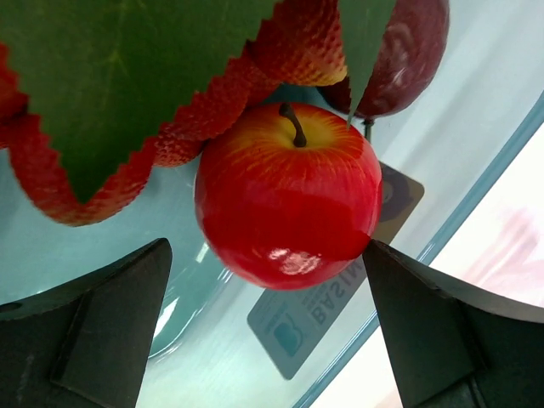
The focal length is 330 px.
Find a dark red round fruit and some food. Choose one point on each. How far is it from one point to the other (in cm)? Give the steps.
Dark red round fruit: pixel (414, 42), depth: about 12.5 cm
Food: pixel (287, 199), depth: about 11.8 cm
Offset across the image: about 7.7 cm
Depth offset = 12.5 - 11.8 = 0.7 cm
Total distance = sqrt(offset across the image^2 + depth offset^2) = sqrt(7.7^2 + 0.7^2) = 7.7 cm
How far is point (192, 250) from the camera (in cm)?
19.9
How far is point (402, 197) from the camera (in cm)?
15.8
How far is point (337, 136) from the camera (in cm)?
13.5
